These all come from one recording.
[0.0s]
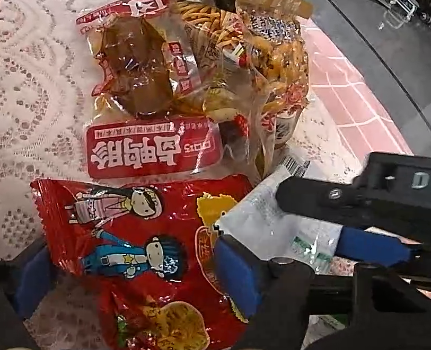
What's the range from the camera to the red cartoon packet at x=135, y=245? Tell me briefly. 15.9 centimeters.
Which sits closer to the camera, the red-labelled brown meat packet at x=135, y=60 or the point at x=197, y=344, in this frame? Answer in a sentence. The point at x=197, y=344 is closer to the camera.
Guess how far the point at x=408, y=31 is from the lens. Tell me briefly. Somewhere near 283.8 centimeters.
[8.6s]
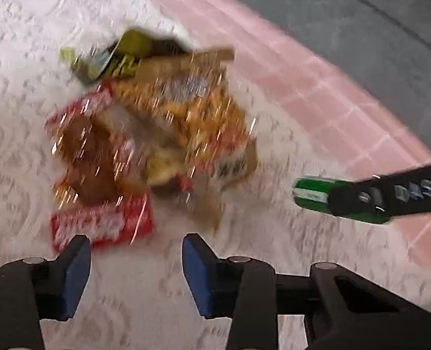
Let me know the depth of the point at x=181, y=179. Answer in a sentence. The point at x=181, y=179 sits about 26.3 centimeters away.
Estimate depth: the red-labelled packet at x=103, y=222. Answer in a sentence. It's roughly 24.4 centimeters from the lens.
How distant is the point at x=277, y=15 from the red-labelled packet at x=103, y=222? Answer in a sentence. They're about 141.5 centimeters apart.
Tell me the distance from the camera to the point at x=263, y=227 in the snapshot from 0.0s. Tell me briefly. 19.6 centimeters.
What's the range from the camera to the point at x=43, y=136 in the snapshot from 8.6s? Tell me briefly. Somewhere near 28.6 centimeters.
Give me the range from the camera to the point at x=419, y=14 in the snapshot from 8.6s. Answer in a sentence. The camera is 200.9 centimeters from the point at x=419, y=14 in the snapshot from 8.6s.
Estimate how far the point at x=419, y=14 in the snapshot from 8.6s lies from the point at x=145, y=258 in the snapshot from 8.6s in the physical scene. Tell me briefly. Close to 240.1 centimeters.
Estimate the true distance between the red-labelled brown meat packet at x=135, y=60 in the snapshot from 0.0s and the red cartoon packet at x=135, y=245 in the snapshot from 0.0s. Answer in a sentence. My estimate is 12.2 centimeters.
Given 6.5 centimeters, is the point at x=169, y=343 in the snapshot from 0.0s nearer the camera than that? No.
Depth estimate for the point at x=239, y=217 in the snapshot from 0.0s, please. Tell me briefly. Roughly 19.0 centimeters from the viewpoint.
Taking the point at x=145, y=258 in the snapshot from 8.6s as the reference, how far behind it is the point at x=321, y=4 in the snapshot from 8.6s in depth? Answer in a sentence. The gap is 141.7 centimeters.
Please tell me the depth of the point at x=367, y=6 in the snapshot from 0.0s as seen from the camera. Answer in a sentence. I'd estimate 244.1 centimeters.
